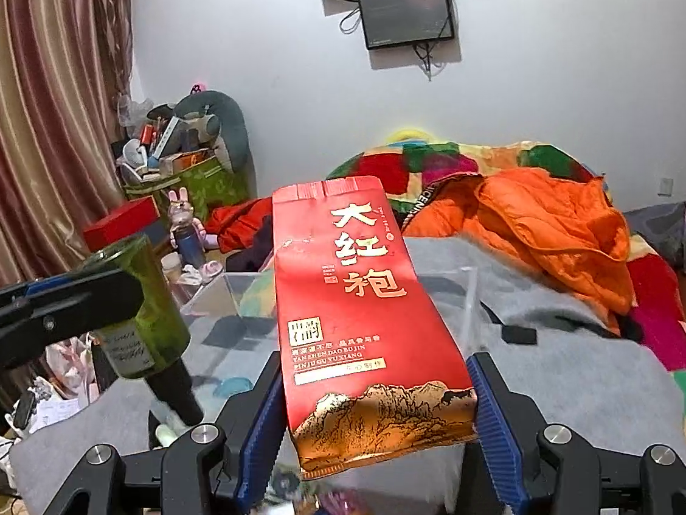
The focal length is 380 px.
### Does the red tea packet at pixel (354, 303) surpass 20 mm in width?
yes

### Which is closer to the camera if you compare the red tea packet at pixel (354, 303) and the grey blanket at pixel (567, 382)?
red tea packet

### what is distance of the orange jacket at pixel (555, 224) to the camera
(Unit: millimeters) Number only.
502

